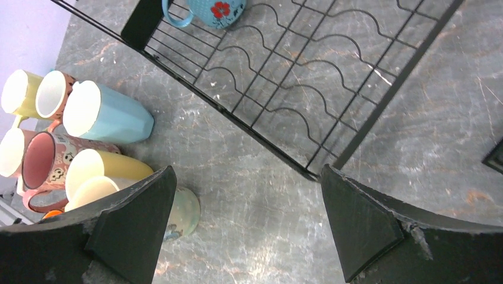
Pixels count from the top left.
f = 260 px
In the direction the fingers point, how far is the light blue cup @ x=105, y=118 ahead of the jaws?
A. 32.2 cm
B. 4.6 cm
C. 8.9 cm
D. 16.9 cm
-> D.
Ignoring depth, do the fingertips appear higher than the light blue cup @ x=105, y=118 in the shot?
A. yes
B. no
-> B.
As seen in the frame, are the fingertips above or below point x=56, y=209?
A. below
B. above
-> B.
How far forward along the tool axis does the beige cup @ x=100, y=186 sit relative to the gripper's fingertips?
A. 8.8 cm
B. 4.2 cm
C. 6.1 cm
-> C.
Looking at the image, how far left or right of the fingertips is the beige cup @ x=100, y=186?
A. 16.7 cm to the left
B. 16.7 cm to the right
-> A.
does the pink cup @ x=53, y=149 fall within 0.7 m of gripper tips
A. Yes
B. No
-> A.
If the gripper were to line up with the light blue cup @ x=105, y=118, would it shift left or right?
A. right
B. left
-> B.
